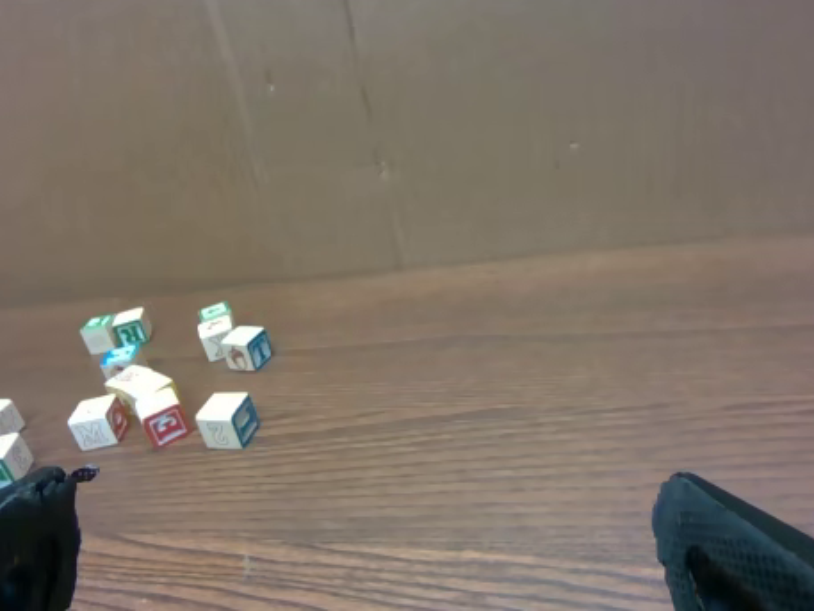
[request] Suppose the image is mirrored so that its top and bottom trade places. Is the smooth wooden cube at (97, 423) then on the right or left side?
(A) left
(B) right
[reply] (A) left
[request] A stop to keep the smooth wooden cube at (97, 423) from being shoved away by the gripper should go on which side of the smooth wooden cube at (97, 423), right or left, in the camera's view?
(A) right
(B) left
[reply] (B) left
